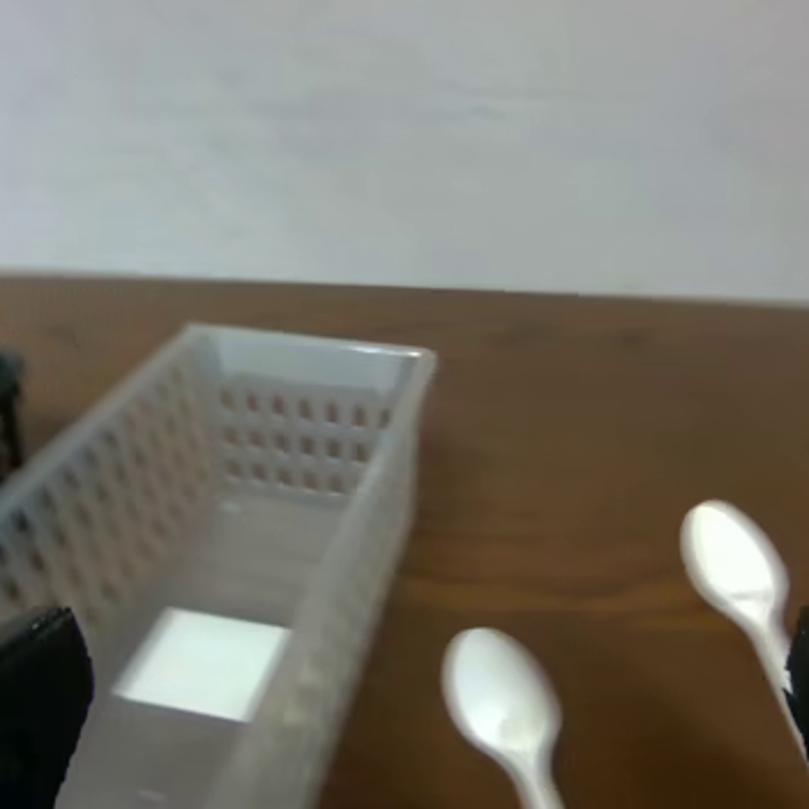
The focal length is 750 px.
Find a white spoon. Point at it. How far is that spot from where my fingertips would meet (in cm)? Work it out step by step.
Where the fingertips would meet: at (422, 665), depth ≈ 9.5 cm
White spoon: at (494, 685), depth ≈ 28.8 cm
Ahead = object depth − fingertip depth = 28.8 − 9.5 = 19.3 cm
Right of the fingertips ≈ 2.7 cm
Down from the fingertips ≈ 7.9 cm
Total distance = √(ahead² + right² + down²) = √(19.3² + 2.7² + 7.9²) = 21.0 cm
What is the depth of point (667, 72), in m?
0.52
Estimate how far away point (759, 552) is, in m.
0.34
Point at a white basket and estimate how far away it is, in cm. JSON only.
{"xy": [217, 498], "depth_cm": 37.8}
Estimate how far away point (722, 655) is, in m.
0.30
